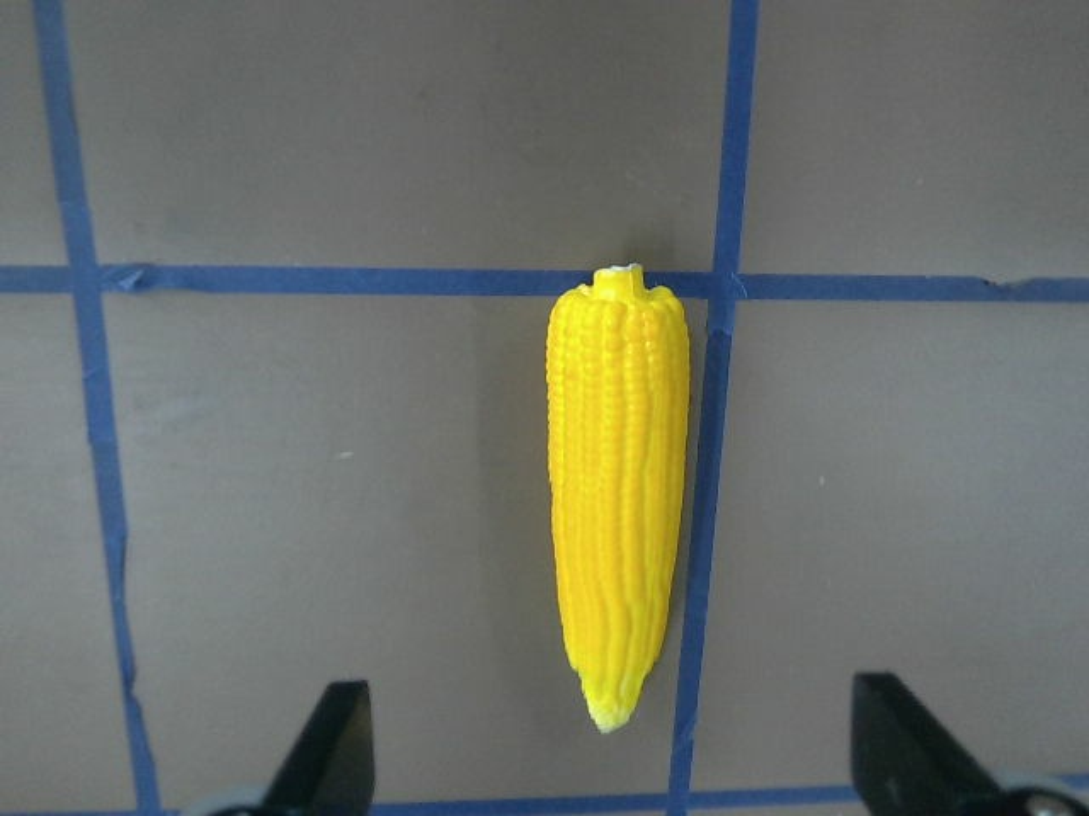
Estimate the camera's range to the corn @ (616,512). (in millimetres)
273 millimetres
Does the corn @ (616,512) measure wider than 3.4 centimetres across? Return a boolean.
True
